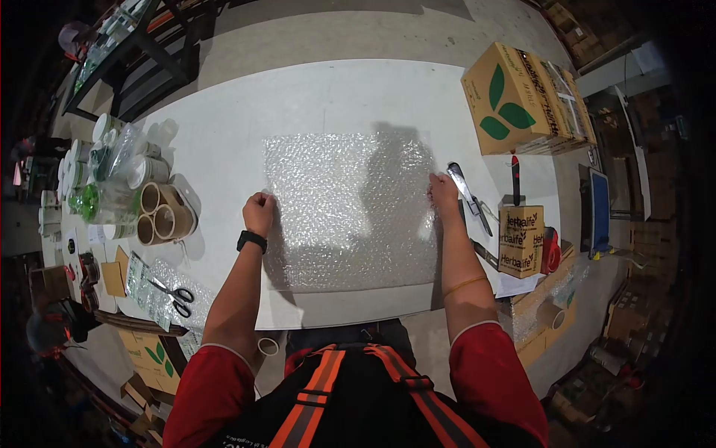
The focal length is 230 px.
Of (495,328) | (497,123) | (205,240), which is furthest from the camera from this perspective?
(205,240)

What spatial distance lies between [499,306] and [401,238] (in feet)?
1.812

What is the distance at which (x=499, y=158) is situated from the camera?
58.5 cm

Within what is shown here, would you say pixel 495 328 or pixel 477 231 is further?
pixel 477 231

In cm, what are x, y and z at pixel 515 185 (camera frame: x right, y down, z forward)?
(52.1, -13.3, 58.9)

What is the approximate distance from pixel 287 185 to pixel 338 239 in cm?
18.2

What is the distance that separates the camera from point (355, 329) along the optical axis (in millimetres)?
590

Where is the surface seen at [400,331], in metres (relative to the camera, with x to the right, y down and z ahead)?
(0.154, 0.336, 0.672)

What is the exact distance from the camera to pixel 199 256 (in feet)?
1.799

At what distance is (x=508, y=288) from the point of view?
23.50 inches

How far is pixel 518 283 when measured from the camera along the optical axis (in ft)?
1.946

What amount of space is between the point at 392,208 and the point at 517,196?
432mm

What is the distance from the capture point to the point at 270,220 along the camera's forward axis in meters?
0.495

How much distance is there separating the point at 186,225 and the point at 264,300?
29.7 centimetres

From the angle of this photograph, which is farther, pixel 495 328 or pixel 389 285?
pixel 389 285

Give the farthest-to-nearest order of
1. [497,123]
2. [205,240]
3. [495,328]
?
1. [205,240]
2. [497,123]
3. [495,328]

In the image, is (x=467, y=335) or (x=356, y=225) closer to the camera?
(x=467, y=335)

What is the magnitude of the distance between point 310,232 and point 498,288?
58.8 centimetres

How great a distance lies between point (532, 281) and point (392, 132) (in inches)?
27.18

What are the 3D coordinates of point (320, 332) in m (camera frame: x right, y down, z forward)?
(-0.087, 0.284, 0.566)

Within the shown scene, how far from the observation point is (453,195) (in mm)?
479

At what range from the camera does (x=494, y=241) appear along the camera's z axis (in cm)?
59.0

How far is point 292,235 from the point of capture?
1.788 feet
